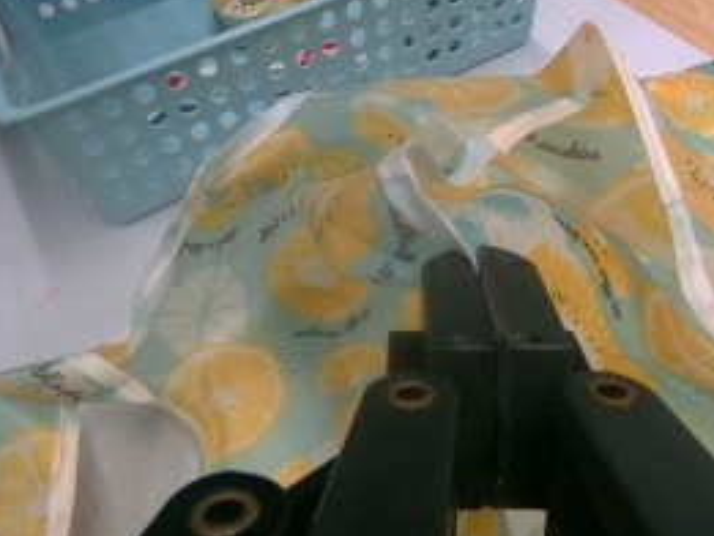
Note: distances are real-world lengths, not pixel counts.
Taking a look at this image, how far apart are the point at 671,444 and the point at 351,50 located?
0.28 metres

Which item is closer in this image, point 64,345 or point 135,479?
point 135,479

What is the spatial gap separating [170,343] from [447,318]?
0.585 ft

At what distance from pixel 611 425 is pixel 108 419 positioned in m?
0.24

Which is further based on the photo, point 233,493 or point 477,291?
point 477,291

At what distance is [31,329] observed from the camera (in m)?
0.29

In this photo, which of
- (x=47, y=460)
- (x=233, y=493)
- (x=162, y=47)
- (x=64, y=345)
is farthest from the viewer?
(x=162, y=47)

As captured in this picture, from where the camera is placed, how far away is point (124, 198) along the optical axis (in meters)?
0.30

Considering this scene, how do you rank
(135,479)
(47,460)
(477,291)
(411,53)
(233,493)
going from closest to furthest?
(233,493), (477,291), (47,460), (135,479), (411,53)

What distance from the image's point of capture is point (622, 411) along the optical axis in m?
0.07

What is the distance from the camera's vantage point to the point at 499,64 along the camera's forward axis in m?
0.36

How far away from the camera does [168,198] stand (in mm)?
315

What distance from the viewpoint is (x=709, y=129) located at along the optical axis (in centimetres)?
29.1

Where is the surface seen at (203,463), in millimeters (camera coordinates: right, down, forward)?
(-58, 75, 237)

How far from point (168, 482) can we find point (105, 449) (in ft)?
0.11

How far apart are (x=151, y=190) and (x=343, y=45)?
12.0 cm

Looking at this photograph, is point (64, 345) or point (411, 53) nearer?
point (64, 345)

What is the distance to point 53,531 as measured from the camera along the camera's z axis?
205 millimetres

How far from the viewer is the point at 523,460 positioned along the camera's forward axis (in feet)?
0.26

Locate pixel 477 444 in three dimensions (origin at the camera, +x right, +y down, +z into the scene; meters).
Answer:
(0.017, 0.024, 0.081)

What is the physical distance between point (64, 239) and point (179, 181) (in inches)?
2.68

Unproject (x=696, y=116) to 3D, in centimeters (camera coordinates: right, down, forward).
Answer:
(18.0, -8.1, 29.6)

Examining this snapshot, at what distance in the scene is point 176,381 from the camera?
246 mm
